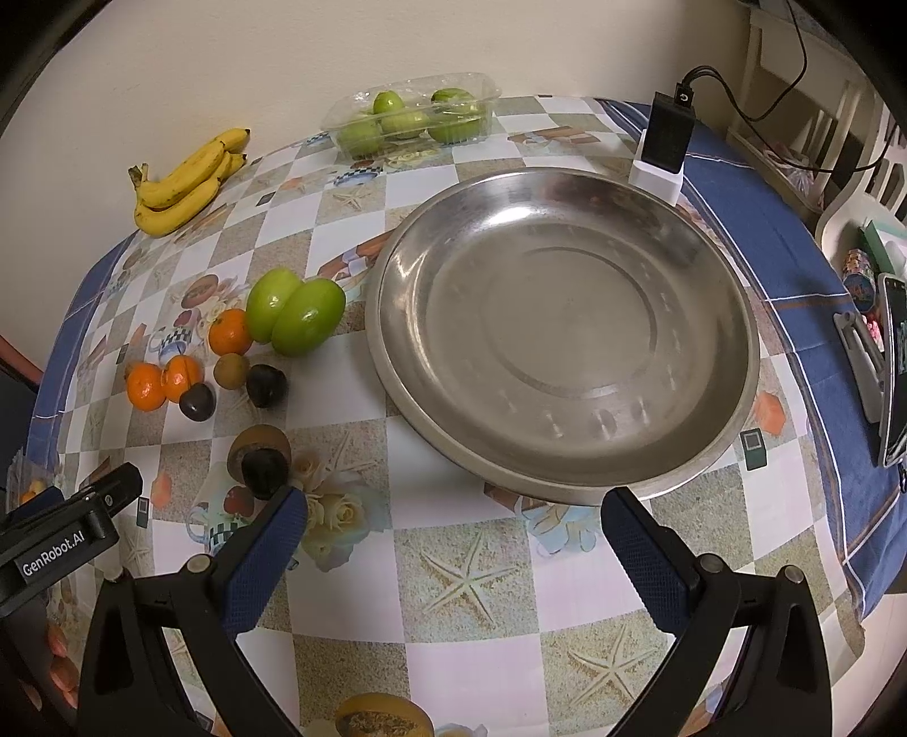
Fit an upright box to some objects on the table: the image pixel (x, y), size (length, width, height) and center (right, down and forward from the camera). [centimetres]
dark purple fruit: [266, 385], [2.5, 2.3, 2.0], [-11.7, 1.2, 19.7] cm
round metal tray: [556, 335], [23.0, 22.7, 3.3], [7.2, -4.3, 19.1] cm

